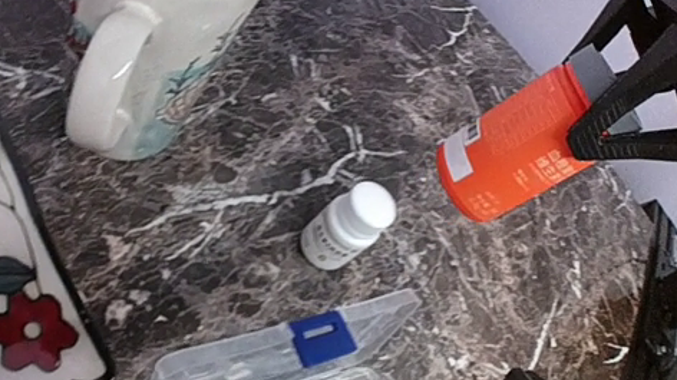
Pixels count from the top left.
[request] Any idea how wide the small white bottle at (353, 220) is? I need it in inches. Return JSON.
[reply] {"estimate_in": 1.2}
[request] Now find how far the small white bottle at (353, 220) is from the orange bottle at (512, 154). I need it in inches. Return JSON.
[reply] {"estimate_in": 3.5}
[request] Tell me: the small white bottle at (353, 220) or the blue latch, which is nearer the camera? Return JSON.
[reply] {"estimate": "blue latch"}
